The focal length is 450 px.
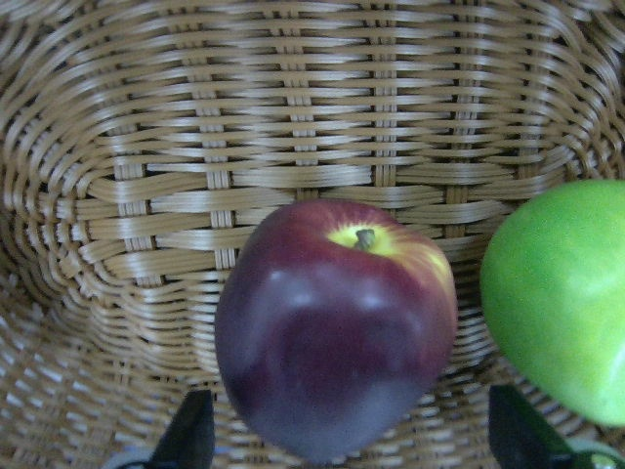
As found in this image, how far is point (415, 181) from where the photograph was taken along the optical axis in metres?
0.186

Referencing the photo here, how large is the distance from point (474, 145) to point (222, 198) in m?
0.103

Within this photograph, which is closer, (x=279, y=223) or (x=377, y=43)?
(x=279, y=223)

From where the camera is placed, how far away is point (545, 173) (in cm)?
18.9

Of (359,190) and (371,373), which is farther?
(359,190)

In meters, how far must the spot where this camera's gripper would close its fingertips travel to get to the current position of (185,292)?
0.081

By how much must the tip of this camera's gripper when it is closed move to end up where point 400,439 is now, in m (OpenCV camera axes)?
(0.028, 0.036, 0.047)

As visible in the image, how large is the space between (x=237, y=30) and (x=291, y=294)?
0.097 metres

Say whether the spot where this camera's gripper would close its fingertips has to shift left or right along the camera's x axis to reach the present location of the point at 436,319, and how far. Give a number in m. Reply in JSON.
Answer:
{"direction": "right", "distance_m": 0.023}

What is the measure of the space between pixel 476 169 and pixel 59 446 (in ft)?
0.652

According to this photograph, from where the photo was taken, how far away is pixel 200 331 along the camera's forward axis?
201mm

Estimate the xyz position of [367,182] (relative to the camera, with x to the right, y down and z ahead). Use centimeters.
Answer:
(2.2, -2.1, 18.5)

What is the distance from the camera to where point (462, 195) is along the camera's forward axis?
189 mm

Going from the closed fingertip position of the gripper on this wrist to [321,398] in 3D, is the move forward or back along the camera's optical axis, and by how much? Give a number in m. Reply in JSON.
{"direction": "back", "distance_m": 0.031}

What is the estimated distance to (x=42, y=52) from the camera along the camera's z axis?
6.16 inches

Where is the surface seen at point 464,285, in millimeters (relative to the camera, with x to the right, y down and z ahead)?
(68, 23, 205)

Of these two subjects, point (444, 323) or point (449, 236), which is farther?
point (449, 236)

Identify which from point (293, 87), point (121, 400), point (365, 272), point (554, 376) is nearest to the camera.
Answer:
point (365, 272)

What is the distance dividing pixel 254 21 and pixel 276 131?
3.9cm

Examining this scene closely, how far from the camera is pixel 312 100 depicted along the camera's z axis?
171mm

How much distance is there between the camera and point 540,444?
11.1 cm

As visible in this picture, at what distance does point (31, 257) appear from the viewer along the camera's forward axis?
185 mm

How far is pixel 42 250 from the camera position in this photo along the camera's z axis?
183 millimetres

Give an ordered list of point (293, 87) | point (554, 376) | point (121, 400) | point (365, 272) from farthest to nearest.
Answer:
point (121, 400), point (293, 87), point (554, 376), point (365, 272)

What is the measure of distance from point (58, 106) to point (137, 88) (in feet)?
0.099

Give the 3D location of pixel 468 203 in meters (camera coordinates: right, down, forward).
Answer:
(0.064, -0.013, 0.190)
